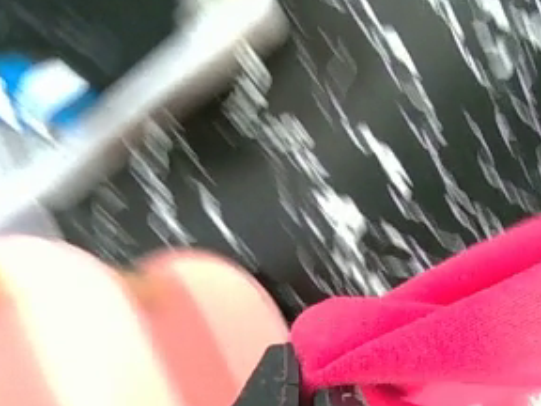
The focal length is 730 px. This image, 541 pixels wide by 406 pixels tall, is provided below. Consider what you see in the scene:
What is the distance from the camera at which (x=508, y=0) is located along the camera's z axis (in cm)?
51.0

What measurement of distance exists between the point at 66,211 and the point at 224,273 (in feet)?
0.66

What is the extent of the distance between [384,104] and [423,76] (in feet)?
0.12

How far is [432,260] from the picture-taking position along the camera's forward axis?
1.692ft

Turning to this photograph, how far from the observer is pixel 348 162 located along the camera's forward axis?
55.6 cm

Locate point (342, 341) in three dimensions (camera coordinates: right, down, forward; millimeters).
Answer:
(13, 24, 125)

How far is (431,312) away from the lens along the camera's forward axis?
11.7 centimetres

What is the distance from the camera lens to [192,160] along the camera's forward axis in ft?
2.05

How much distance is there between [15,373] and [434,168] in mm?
308

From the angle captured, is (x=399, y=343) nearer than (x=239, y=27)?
Yes

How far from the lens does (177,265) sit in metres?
0.58

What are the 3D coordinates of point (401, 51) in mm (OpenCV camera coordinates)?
(97, -110, 544)

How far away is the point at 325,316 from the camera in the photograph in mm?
130

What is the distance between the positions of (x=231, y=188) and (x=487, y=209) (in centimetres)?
20.9

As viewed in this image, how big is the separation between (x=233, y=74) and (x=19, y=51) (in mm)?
174

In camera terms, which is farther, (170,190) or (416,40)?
(170,190)

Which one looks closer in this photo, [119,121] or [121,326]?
[121,326]

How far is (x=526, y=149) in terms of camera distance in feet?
1.62

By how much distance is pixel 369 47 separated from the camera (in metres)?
0.56

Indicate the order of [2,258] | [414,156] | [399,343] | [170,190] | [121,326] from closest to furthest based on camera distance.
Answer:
[399,343], [121,326], [2,258], [414,156], [170,190]

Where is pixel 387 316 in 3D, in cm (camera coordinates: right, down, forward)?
(2.0, 1.9, 12.2)

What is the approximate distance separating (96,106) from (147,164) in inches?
3.11

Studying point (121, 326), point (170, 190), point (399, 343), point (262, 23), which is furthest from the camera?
point (170, 190)
